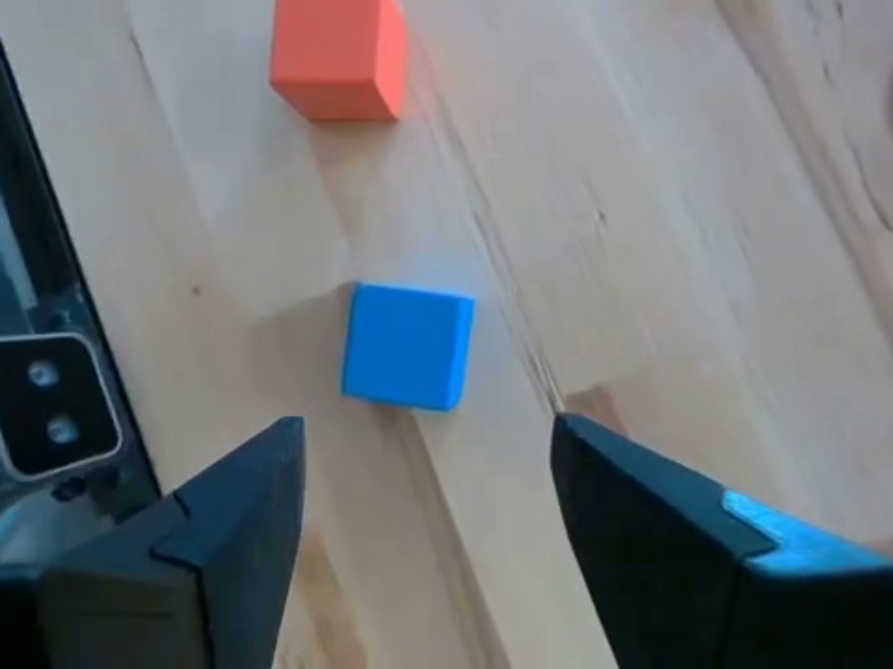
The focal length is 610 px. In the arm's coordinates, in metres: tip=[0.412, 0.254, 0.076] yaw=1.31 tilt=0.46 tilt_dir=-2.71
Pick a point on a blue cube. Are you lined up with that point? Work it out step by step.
Blue cube: pixel (410, 324)
Going straight down, the gripper lands at: (487, 397)
Error right in the picture ≈ -0.016 m
Error up in the picture ≈ 0.022 m
Picture right, in the arm's axes = (cos(yaw), sin(yaw)) = (cos(1.31), sin(1.31)) = (0.258, 0.966)
Picture up, in the arm's axes = (-sin(yaw), cos(yaw)) = (-0.966, 0.258)
Move = error right × picture right + error up × picture up = -0.016 × (0.258, 0.966) + 0.022 × (-0.966, 0.258) = (-0.025, -0.010) m
New position = tip + move = (0.412, 0.254) + (-0.025, -0.010) = (0.387, 0.244) m
Length of the move = √((-0.025)² + (-0.010)²) = 0.027 m
Lined up (within 0.02 m)? 0.027 ≥ 0.02, so no
